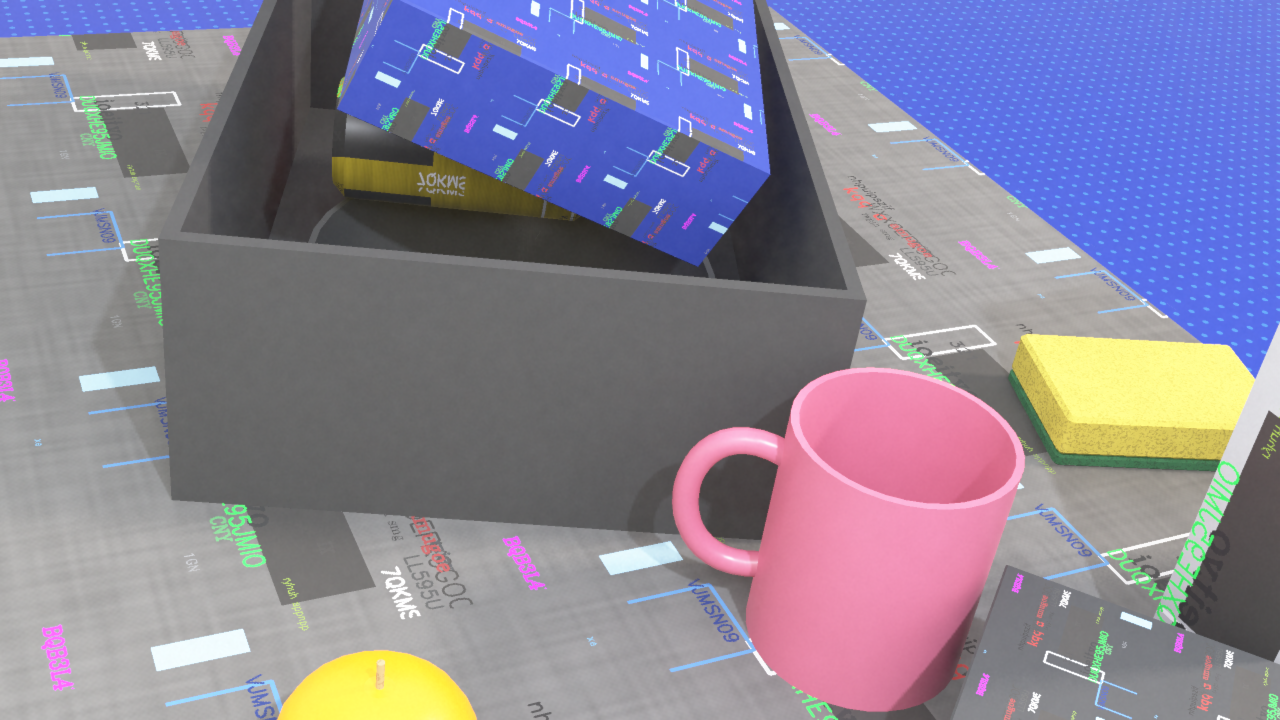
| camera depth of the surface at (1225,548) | 0.541 m |
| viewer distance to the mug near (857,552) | 0.520 m |
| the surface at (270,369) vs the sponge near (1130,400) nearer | The surface at (270,369) |
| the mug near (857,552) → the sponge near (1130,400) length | 0.250 m |
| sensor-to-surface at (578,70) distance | 0.594 m |
